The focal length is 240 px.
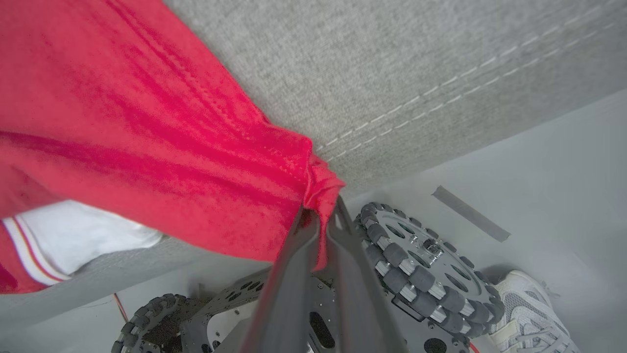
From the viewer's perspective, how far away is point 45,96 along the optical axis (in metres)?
0.093

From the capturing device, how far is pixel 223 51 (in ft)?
0.289

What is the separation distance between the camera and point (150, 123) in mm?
103

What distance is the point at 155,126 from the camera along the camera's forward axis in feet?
0.339

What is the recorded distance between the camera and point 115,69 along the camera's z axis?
0.094 meters

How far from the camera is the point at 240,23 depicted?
0.082m

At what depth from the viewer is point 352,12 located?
7.4 cm

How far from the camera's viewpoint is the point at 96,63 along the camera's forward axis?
93 mm
